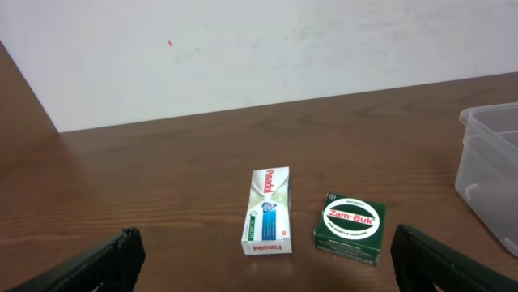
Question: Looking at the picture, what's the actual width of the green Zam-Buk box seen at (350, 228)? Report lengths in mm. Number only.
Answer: 61

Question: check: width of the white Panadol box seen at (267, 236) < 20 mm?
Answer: No.

